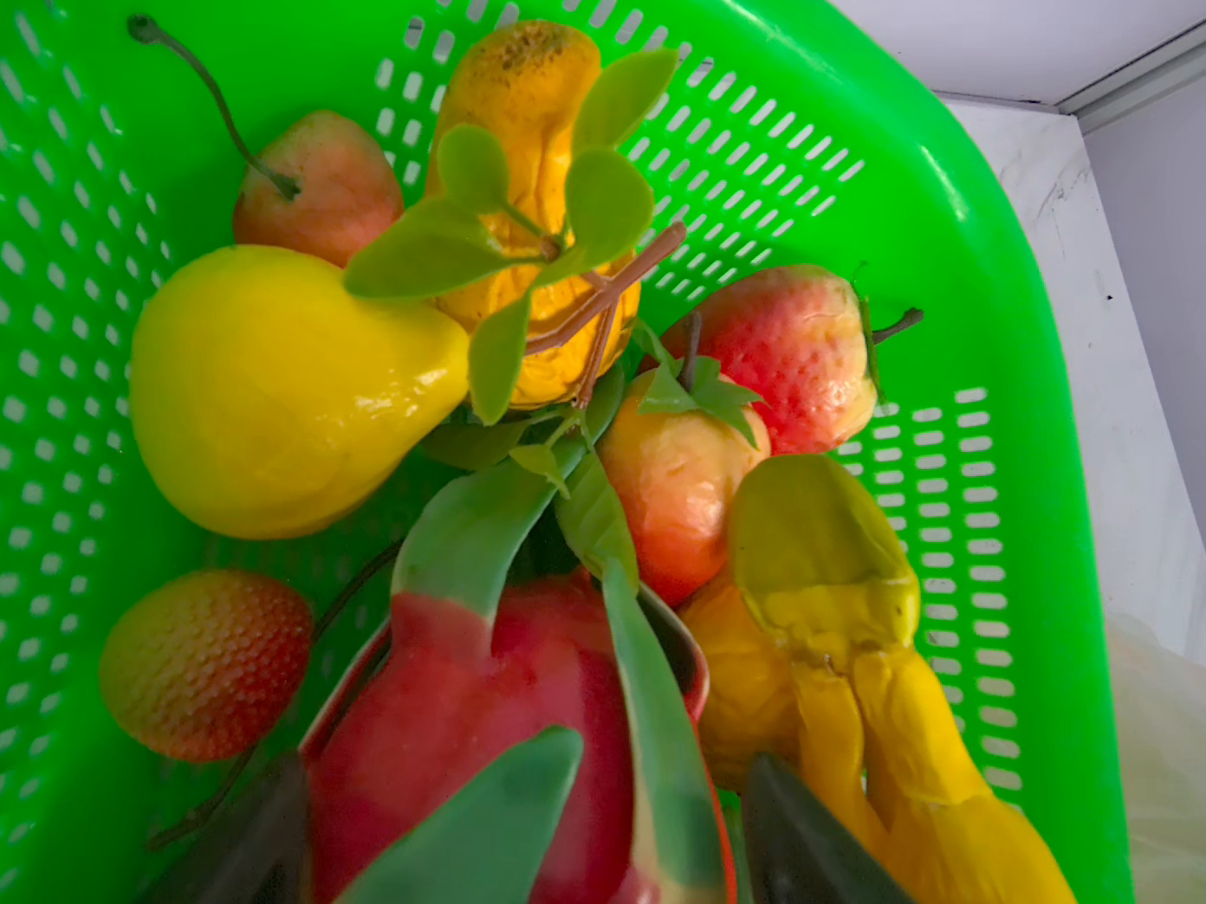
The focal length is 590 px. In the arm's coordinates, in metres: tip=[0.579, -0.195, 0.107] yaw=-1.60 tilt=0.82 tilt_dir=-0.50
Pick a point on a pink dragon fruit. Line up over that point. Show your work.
Pink dragon fruit: pixel (480, 687)
Where the gripper would land: (526, 791)
Gap right in the image: about -0.007 m
Gap up in the image: about 0.015 m
Image right, in the arm's axes = (cos(yaw), sin(yaw)) = (cos(-1.60), sin(-1.60)) = (-0.029, -1.000)
Image up, in the arm's axes = (-sin(yaw), cos(yaw)) = (1.000, -0.029)
Move = gap right * image right + gap up * image up = -0.007 * (-0.029, -1.000) + 0.015 * (1.000, -0.029) = (0.015, 0.007) m
New position = tip + move = (0.579, -0.195) + (0.015, 0.007) = (0.594, -0.188) m
Distance to move = sqrt(0.015^2 + 0.007^2) = 0.017 m
Lined up before moving (within 0.02 m)? 0.017 < 0.02, so yes
